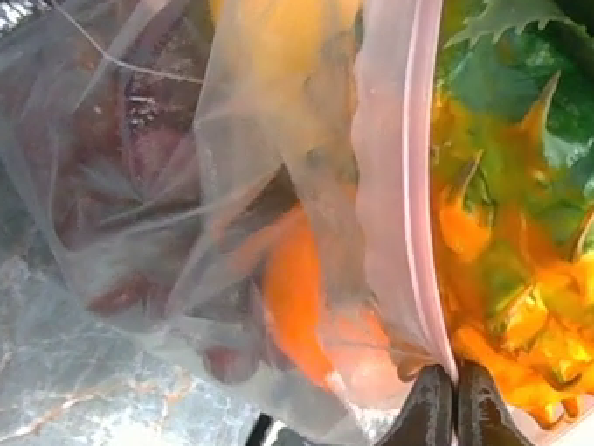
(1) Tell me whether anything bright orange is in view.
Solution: Yes, there is.
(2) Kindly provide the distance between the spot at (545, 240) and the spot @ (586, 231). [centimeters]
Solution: Close to 0.7 cm.
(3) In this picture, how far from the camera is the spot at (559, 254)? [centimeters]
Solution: Its depth is about 12.1 cm.
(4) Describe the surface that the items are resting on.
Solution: They are on a grey surface with a marbled, stone-like look.
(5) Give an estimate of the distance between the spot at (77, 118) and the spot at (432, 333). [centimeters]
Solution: Estimated: 18.0 cm.
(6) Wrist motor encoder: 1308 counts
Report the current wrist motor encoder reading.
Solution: 1308 counts
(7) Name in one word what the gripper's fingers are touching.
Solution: Bag
